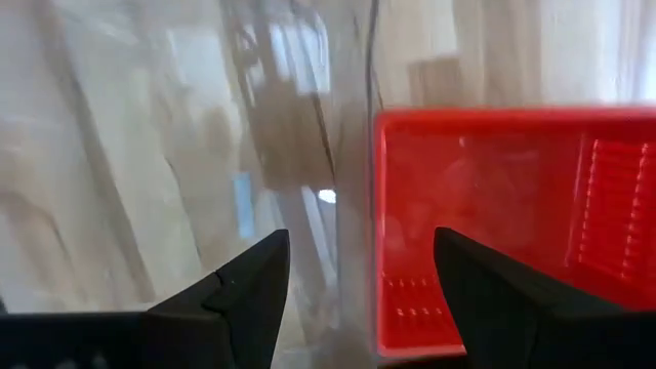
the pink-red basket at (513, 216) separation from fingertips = 164 mm
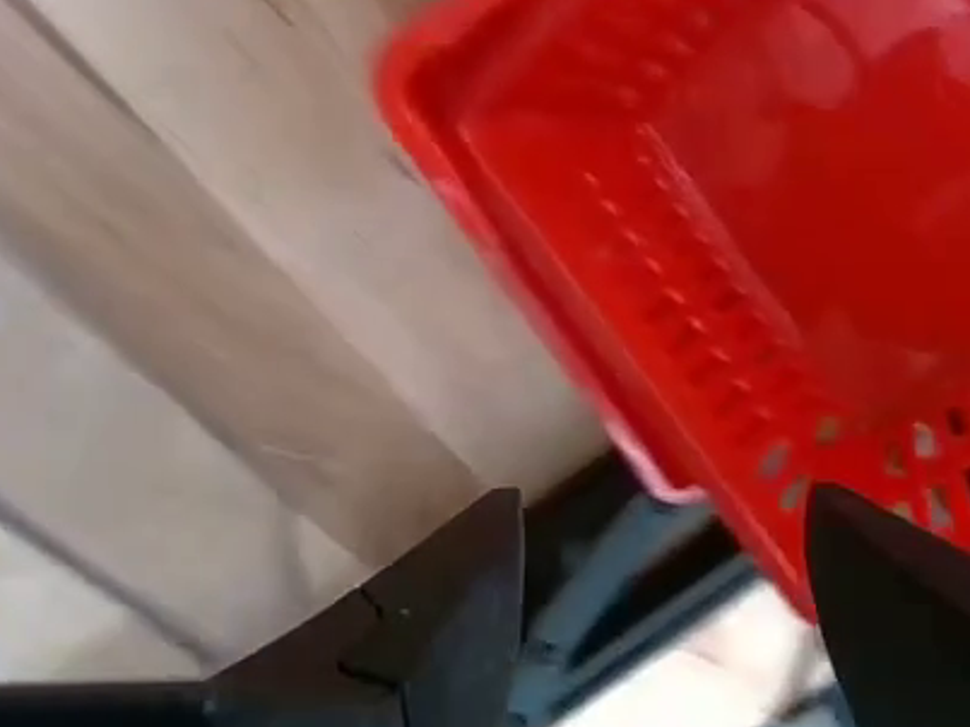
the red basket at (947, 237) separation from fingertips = 114 mm
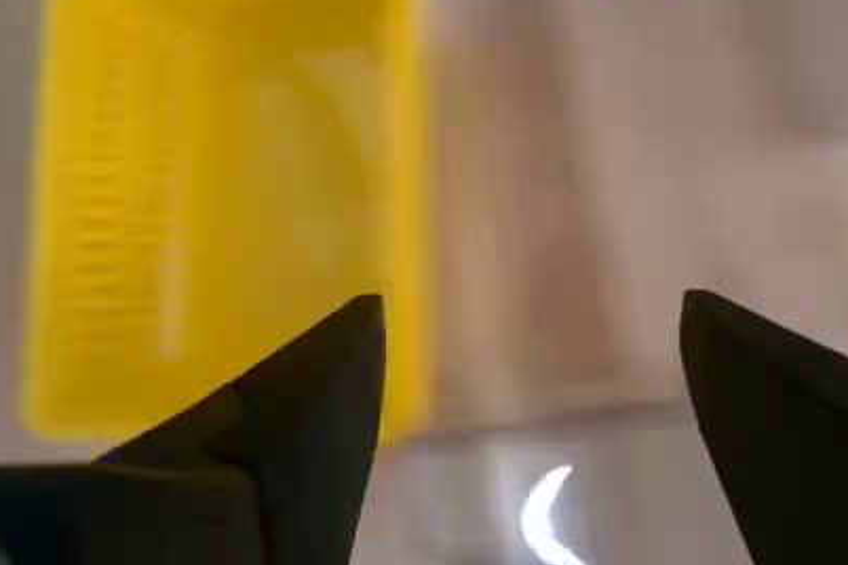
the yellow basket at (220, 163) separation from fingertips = 192 mm
